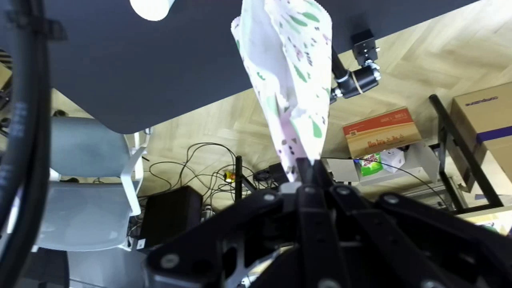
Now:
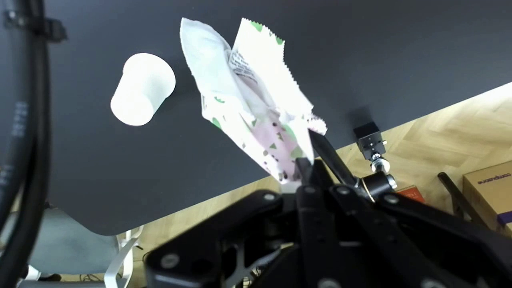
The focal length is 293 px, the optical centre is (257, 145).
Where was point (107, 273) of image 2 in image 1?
[122, 174]
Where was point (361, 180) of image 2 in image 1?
[351, 72]
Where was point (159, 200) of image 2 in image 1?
[171, 101]
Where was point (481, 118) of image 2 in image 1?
[480, 39]
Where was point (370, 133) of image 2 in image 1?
[365, 39]
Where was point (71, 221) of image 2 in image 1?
[83, 127]
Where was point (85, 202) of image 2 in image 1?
[103, 100]
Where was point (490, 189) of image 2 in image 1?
[475, 111]
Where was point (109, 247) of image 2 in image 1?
[121, 153]
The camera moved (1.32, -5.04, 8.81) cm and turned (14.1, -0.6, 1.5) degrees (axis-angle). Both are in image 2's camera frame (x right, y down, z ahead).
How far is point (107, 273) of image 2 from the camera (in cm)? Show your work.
Same point in image 1: (122, 174)
Lens distortion: small
Corrected for the turn = (122, 174) rotated by (-14.1, 0.6, -1.5) degrees = (120, 254)
Shift in y = 254 - 273 = -19 px
Pixels from centre = 254 - 145 = 109 px
Depth = (focal length · move down - pixels from centre · move ahead) / shift = (293 · (-5.04) - 109 · 8.81) / (-19) = (-1476.72 - 960.29) / (-19) = -2437.01 / (-19) = 128.3 cm
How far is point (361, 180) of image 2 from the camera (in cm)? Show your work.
Same point in image 1: (351, 72)
Lens distortion: small
Corrected for the turn = (351, 72) rotated by (-14.1, 0.6, -1.5) degrees = (350, 143)
Shift in y = 143 - 180 = -37 px
Pixels from centre = 143 - 145 = -2 px
Depth = (focal length · move down - pixels from centre · move ahead) / shift = (293 · (-5.04) - (-2) · 8.81) / (-37) = (-1476.72 - (-17.62)) / (-37) = -1459.1 / (-37) = 39.4 cm
